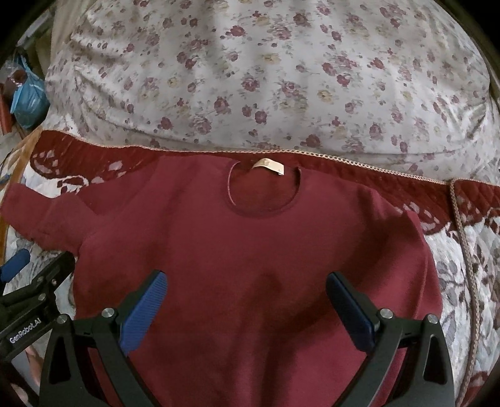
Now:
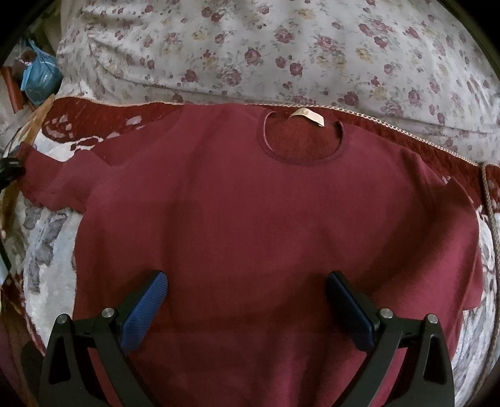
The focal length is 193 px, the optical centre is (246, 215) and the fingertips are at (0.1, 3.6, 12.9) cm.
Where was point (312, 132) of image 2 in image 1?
[272, 182]
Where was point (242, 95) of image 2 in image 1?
[211, 143]
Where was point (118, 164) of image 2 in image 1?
[103, 213]
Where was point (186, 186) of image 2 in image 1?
[163, 240]
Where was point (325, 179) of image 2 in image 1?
[280, 227]
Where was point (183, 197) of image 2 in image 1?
[160, 247]
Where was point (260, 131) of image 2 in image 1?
[225, 185]
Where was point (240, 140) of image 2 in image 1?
[207, 195]
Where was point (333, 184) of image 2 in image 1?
[286, 233]
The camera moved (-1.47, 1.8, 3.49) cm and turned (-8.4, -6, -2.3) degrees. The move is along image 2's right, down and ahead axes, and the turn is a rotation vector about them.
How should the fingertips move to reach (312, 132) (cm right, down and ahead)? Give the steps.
In image 1: (272, 182)
Lens distortion: too large to triangulate
Estimated depth ≈ 19.3 cm
Right of the camera ≈ 7.4 cm
Down from the camera ≈ -9.4 cm
Offset = (right, down, depth) - fingertips = (7.4, -9.4, 19.3) - (0.1, 3.6, 12.9) = (7.3, -13.0, 6.4) cm
Between the fingers? no
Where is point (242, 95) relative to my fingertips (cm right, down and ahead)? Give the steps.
In image 1: (211, 143)
Lens distortion: too large to triangulate
Estimated depth ≈ 26.4 cm
Right of the camera ≈ -0.8 cm
Down from the camera ≈ -19.1 cm
Offset = (right, down, depth) - fingertips = (-0.8, -19.1, 26.4) - (0.1, 3.6, 12.9) = (-0.9, -22.7, 13.5) cm
Between the fingers? no
